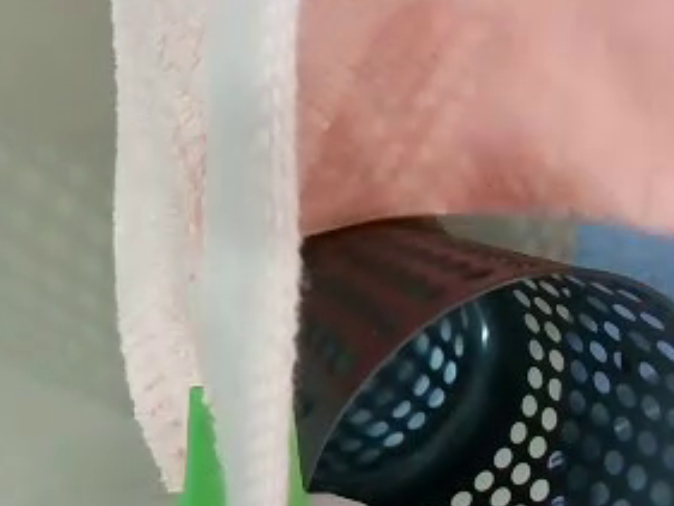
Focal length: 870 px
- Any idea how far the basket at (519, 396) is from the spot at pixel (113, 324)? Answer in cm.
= 27.8
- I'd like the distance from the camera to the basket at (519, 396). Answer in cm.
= 58.8
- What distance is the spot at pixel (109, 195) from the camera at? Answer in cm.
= 48.2
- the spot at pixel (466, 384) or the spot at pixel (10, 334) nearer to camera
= spot at pixel (10, 334)
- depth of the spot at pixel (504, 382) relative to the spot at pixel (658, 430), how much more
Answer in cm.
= 10.4
